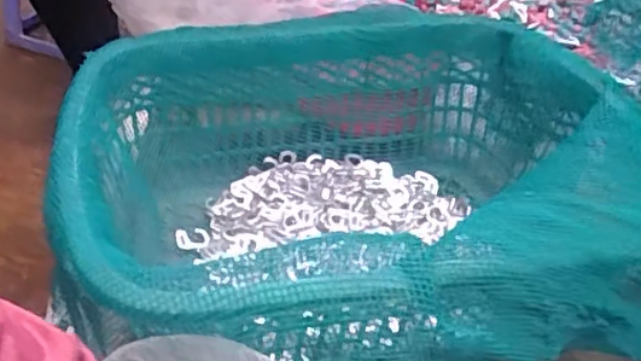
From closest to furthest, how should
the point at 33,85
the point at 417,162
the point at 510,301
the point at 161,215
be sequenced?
1. the point at 510,301
2. the point at 161,215
3. the point at 417,162
4. the point at 33,85

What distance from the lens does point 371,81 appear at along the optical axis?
0.731m

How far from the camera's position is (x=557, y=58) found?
658 mm

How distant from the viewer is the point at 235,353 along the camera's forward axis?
1.373 feet

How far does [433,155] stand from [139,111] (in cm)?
31.4

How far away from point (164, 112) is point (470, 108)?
1.043 feet

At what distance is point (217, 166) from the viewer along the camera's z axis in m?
0.733

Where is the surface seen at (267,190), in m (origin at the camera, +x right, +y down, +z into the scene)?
(-0.053, 0.009, 0.707)

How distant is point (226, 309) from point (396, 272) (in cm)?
10.6

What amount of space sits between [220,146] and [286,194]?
88 mm

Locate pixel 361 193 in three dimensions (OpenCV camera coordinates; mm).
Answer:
(38, 12, 711)

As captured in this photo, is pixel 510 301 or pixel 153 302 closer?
pixel 153 302

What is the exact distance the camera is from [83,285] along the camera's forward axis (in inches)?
17.22

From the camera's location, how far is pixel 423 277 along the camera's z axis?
1.481 feet

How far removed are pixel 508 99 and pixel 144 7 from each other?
508 millimetres

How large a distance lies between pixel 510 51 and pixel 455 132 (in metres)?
0.105

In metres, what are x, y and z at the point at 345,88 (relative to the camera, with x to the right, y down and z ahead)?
(0.025, -0.094, 0.730)

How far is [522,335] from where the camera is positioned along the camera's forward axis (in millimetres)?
469

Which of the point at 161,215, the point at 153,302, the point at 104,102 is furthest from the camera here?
the point at 161,215

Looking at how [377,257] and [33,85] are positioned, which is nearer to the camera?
[377,257]

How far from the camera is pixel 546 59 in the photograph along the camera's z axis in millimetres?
667

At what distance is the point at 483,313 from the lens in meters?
0.464

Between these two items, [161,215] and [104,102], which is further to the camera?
[161,215]
